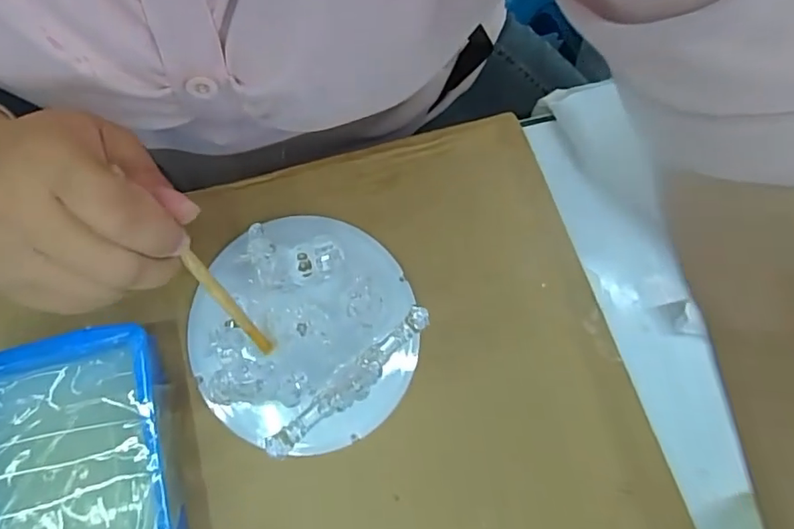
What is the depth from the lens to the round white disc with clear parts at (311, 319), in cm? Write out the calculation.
Opposite edges: (187, 321), (428, 321)
Physical size across the line of sight ≈ 13.8 cm
Size in the image = 428 - 187 = 241 px
Focal length ≈ 540 px
Distance from the camera = focal length × physical size / size in the image = 540 × 13.8 / 241 = 30.9 cm
